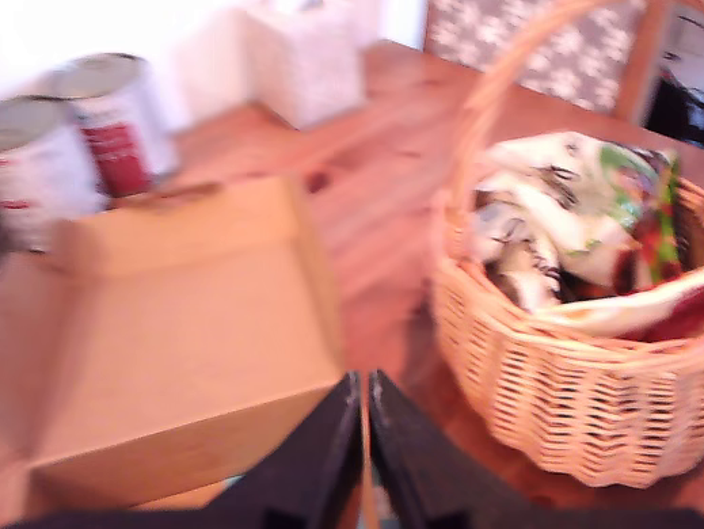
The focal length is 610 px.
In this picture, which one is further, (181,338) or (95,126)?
(95,126)

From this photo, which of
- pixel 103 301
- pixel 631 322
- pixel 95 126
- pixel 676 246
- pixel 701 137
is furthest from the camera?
pixel 701 137

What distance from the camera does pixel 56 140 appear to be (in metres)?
0.546

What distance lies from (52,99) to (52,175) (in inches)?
3.47

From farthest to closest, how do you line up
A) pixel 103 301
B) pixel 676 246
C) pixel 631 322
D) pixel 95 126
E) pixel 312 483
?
1. pixel 95 126
2. pixel 103 301
3. pixel 676 246
4. pixel 631 322
5. pixel 312 483

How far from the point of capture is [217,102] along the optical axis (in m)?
0.777

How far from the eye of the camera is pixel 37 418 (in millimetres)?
377

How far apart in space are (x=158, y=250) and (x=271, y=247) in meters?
0.104

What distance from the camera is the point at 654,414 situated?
0.315 m

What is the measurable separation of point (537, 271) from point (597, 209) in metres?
0.050

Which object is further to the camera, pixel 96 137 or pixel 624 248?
pixel 96 137

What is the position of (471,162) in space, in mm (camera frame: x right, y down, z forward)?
(66, -57, 339)

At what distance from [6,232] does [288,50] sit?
0.337 meters

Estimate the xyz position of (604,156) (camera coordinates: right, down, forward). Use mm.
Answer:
(148, -63, 364)

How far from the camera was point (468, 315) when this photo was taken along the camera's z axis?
1.124 ft

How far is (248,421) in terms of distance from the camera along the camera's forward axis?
1.221 feet

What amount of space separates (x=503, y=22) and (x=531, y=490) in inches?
22.66

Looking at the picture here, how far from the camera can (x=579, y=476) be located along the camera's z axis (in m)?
0.353

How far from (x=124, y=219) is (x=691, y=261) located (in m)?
0.438

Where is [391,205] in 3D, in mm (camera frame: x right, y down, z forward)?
(39, -59, 607)

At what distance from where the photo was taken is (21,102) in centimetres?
58.5

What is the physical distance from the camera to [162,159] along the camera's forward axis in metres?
0.664
